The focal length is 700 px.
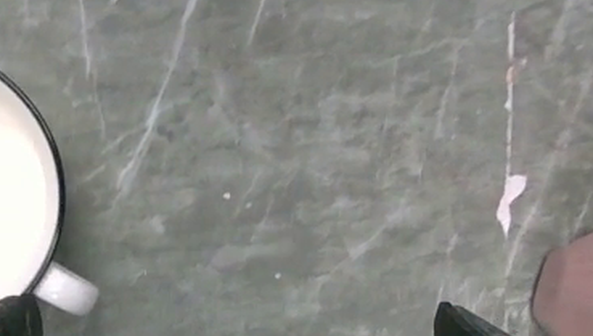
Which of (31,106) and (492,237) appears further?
(492,237)

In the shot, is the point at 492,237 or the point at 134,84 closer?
the point at 134,84

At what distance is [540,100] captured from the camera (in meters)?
0.376

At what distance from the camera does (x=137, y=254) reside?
301 millimetres

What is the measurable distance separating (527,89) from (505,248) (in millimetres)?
84

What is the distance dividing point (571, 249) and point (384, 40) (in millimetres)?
138

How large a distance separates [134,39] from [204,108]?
0.043m

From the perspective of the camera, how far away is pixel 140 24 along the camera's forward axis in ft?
1.012

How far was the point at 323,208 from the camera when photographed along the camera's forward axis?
33.2 centimetres

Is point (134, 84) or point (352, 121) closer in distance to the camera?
point (134, 84)

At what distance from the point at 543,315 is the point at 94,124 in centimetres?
24.4

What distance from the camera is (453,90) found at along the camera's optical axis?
35.9 centimetres

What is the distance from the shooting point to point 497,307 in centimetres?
36.2

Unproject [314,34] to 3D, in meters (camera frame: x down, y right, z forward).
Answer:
(-0.062, 0.008, 0.336)

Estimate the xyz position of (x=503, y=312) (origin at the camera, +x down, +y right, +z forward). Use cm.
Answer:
(7.6, 10.8, 36.2)

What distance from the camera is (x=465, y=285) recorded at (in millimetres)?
355

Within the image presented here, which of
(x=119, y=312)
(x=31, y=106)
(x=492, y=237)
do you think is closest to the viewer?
(x=31, y=106)

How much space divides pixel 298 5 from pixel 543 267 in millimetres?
183

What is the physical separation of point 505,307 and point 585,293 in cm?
5.1

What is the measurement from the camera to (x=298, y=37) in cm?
33.3

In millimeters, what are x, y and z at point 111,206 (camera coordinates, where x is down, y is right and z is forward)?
(17, -81, 299)

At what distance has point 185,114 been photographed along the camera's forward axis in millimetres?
313

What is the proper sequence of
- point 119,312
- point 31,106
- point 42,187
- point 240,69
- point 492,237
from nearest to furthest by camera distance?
point 31,106 → point 42,187 → point 119,312 → point 240,69 → point 492,237
